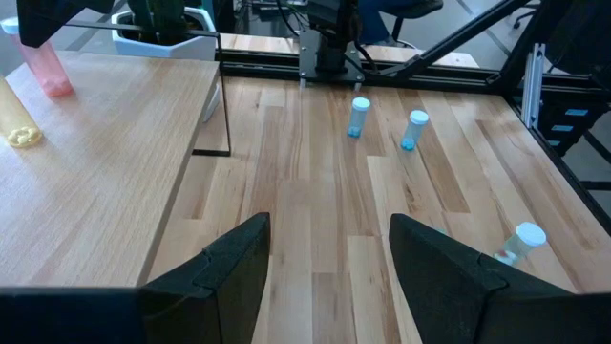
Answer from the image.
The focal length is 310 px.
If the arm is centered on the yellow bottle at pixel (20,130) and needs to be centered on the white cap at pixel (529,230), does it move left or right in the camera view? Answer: right
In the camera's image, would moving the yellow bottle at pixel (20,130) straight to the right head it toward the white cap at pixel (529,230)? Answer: yes
